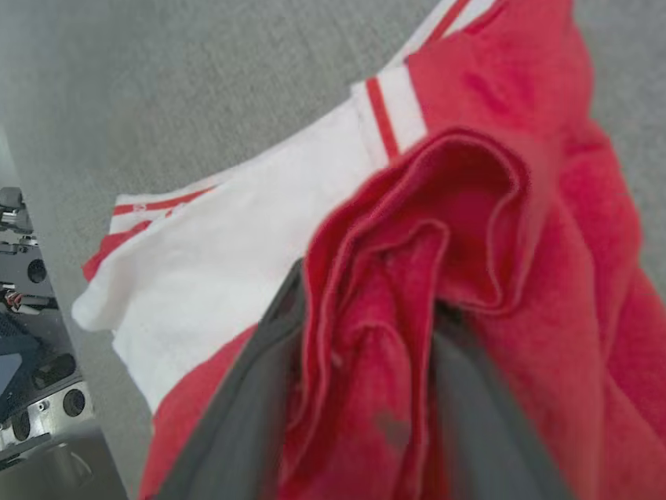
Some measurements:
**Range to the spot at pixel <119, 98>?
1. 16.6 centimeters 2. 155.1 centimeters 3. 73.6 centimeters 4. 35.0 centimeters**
1

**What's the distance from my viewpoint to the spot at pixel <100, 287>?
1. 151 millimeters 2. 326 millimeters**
1

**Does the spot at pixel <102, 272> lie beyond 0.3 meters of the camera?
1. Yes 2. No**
2

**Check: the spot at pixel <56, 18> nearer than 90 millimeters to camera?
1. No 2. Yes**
1

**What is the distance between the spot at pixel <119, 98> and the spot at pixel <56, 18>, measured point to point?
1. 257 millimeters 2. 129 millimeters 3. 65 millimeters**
3

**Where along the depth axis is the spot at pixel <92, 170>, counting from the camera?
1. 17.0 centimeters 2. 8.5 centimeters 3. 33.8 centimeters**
1

